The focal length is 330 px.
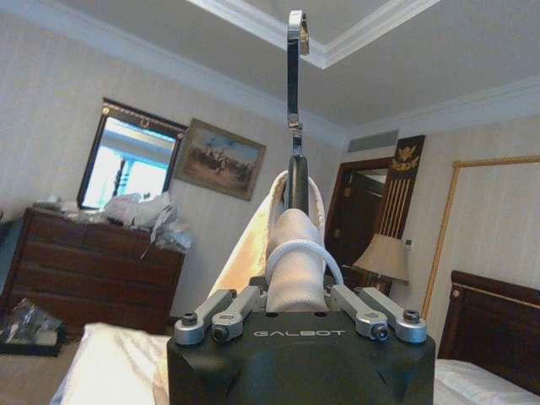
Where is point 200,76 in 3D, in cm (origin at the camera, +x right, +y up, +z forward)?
(-69.3, 128.7, 324.6)

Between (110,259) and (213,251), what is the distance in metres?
1.073

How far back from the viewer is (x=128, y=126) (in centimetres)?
296.7

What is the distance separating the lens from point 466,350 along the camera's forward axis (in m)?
2.060

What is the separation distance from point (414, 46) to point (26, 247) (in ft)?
9.661

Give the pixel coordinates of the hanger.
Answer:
(294, 181)

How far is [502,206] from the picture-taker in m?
2.145

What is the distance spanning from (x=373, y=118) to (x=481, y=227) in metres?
1.630

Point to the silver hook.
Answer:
(294, 50)

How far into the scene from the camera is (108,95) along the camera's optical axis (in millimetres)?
2933

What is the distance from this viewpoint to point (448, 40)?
1.981 meters

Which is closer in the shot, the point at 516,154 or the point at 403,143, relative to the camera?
the point at 516,154

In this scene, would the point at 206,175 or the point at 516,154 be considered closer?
the point at 516,154

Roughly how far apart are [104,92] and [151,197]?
3.317ft

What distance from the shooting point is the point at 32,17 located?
2.677m

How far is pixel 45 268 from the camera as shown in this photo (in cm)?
235.6

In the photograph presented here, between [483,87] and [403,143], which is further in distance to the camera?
[403,143]

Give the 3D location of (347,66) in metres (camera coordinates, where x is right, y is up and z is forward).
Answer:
(0.588, 1.092, 2.555)

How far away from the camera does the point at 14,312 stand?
2249mm
